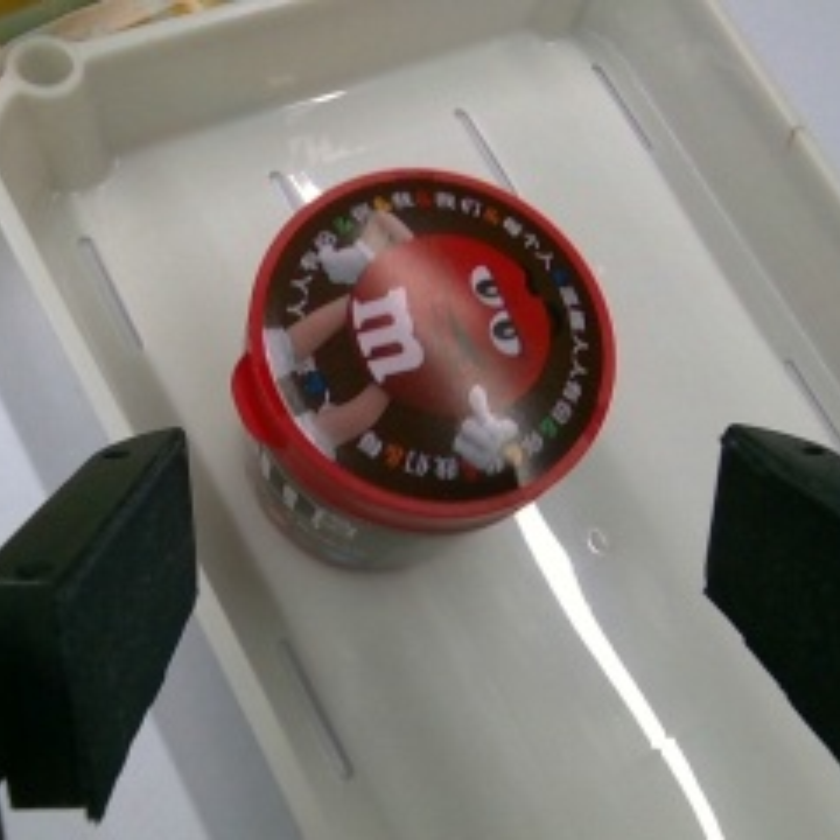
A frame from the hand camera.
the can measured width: 6.8 centimeters
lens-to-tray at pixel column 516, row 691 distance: 19.1 centimeters
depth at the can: 12.4 centimeters
